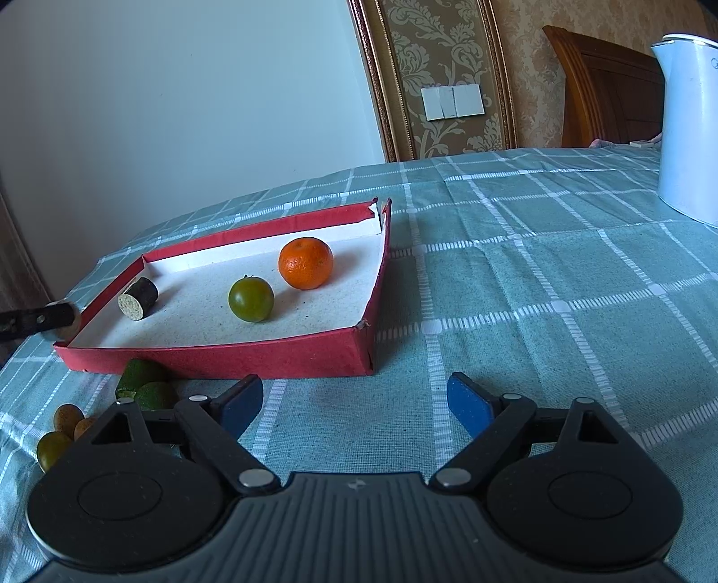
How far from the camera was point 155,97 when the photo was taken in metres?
0.675

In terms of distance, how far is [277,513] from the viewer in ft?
0.151

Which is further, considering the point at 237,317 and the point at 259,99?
the point at 259,99

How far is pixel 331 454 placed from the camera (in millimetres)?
146

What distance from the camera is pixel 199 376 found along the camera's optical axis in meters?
0.202

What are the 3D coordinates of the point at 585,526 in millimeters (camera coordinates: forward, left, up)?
(36, -38, -38)

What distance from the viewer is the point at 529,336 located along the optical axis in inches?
7.02

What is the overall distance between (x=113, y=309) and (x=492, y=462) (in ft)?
1.341

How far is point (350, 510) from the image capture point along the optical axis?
0.048m

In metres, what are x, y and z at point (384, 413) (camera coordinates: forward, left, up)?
(0.160, -0.014, -0.057)

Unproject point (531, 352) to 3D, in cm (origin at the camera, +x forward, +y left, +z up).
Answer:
(16.8, -9.8, -3.0)

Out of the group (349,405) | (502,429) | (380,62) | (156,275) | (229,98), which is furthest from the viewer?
(229,98)

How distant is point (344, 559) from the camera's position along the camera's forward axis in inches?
1.47

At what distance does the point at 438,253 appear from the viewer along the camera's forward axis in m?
0.281

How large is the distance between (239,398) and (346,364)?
0.263 feet

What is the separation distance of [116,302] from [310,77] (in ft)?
2.397

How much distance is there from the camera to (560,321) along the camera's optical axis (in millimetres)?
181

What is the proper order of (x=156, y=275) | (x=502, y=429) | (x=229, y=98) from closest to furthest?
(x=502, y=429) < (x=156, y=275) < (x=229, y=98)

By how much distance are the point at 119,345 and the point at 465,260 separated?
0.328 metres

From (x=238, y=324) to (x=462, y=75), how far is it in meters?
0.864

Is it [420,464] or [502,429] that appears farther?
[420,464]

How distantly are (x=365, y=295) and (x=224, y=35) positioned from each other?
86.0 centimetres

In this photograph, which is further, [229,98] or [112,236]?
[112,236]
